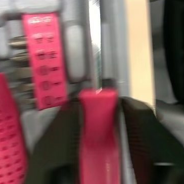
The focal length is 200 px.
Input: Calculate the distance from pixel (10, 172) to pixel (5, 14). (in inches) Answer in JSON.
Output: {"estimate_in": 3.2}
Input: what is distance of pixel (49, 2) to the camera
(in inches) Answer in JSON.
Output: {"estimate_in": 3.8}
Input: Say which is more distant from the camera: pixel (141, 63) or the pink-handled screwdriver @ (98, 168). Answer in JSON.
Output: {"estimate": "pixel (141, 63)"}
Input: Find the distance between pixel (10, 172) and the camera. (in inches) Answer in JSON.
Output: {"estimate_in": 4.2}
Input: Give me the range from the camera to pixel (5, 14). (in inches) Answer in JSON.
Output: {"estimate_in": 3.6}
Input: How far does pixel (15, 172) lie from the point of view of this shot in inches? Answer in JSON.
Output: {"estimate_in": 4.2}
